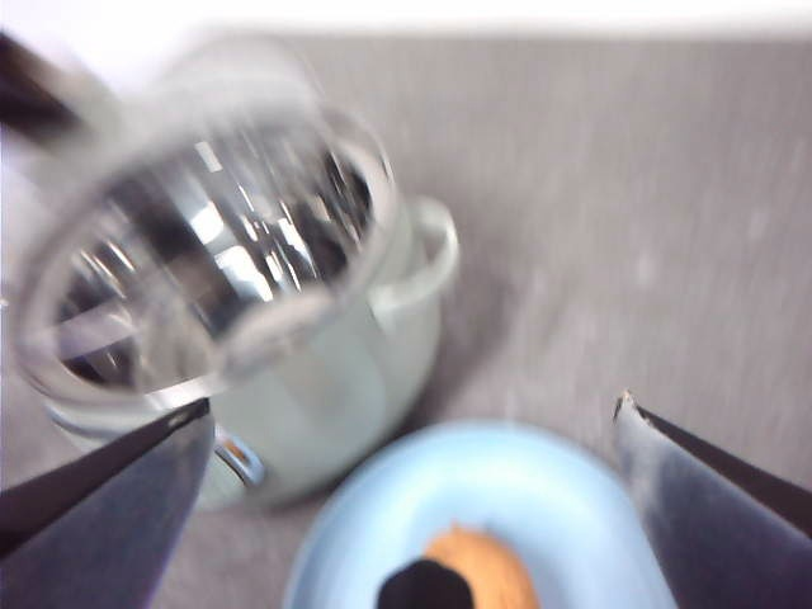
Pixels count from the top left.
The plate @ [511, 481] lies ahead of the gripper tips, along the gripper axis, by 159 millimeters.
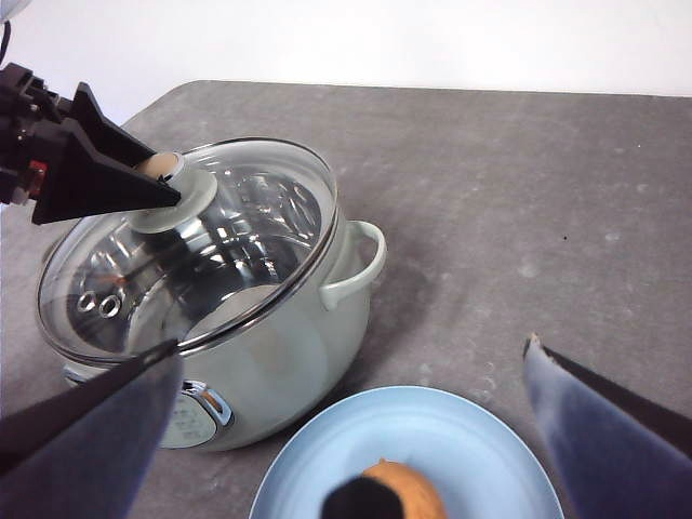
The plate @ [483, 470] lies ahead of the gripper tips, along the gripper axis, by 145 millimeters.
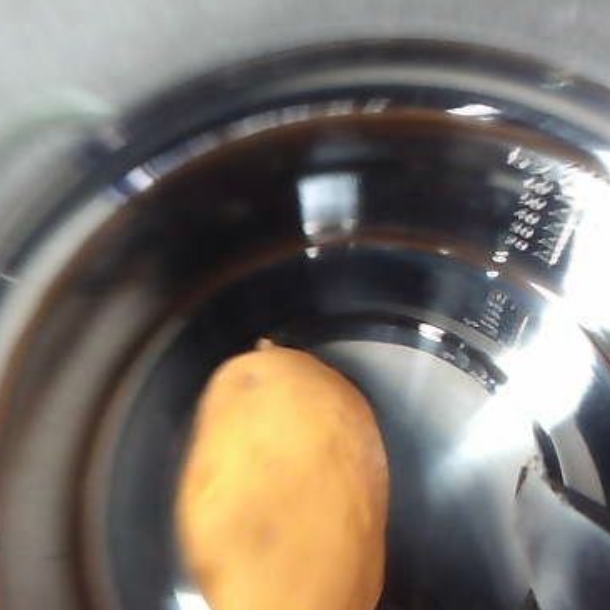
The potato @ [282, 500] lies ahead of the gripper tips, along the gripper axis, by 50 millimeters.
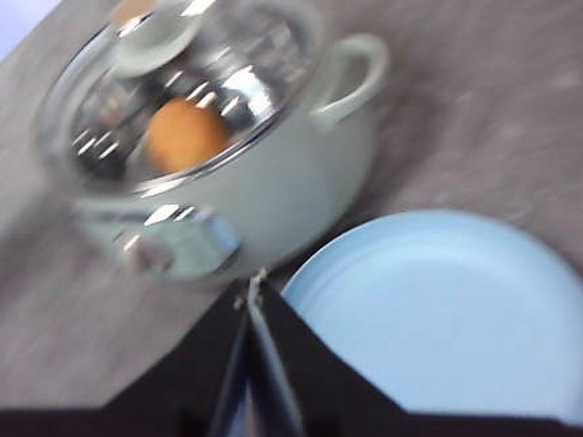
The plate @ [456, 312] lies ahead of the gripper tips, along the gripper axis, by 211 millimeters.
